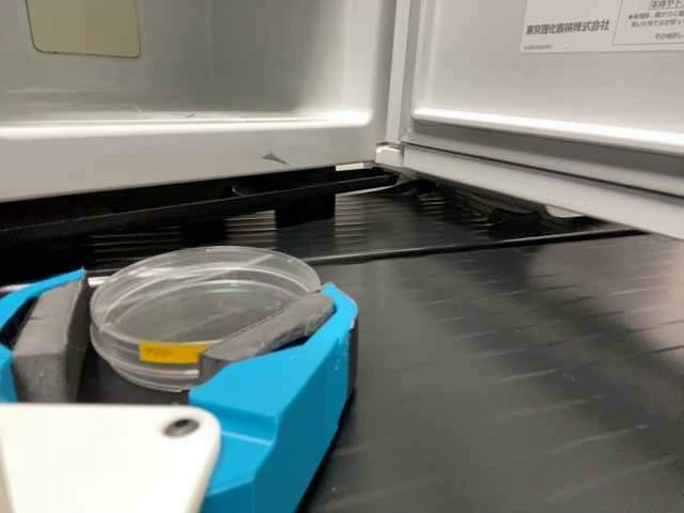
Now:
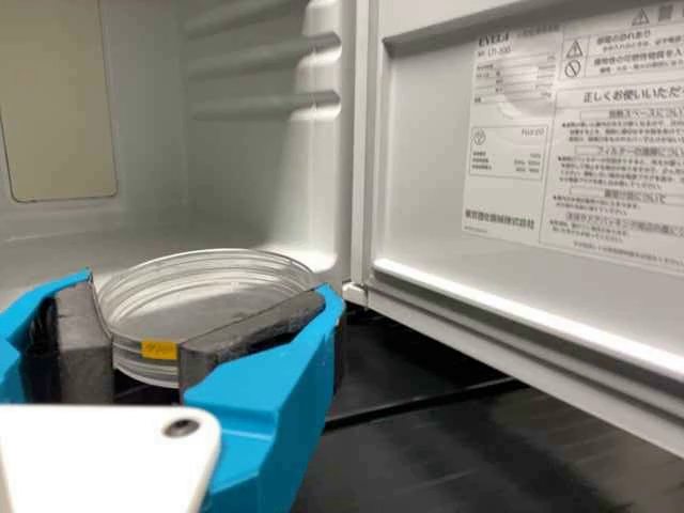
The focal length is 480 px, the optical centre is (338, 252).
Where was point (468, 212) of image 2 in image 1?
[530, 28]
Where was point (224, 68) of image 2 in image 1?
out of view
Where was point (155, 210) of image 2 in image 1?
[178, 78]
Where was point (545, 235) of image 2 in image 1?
[621, 34]
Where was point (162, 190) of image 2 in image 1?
[186, 58]
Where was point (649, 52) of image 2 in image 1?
out of view
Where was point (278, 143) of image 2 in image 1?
out of view
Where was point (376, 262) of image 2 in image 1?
[417, 111]
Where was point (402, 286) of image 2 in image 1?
[445, 133]
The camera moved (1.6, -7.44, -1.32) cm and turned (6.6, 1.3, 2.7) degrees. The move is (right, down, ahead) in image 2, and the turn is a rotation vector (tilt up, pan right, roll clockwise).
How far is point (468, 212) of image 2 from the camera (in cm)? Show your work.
Match in image 1: (530, 28)
Lens distortion: small
Without the rotation = (530, 28) rotated by (-6.6, -1.3, -2.7) degrees = (500, 86)
Shift in y = 86 - 212 = -126 px
Pixels from centre = 86 - 252 = -166 px
Depth = (focal length * move down - pixels from centre * move ahead) / shift = (480 * (-7.44) - (-166) * (-1.32)) / (-126) = (-3571.2 - 219.12) / (-126) = -3790.32 / (-126) = 30.1 cm
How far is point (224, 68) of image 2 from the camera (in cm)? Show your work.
Match in image 1: out of view, so can't triangulate
Depth: about 50.9 cm
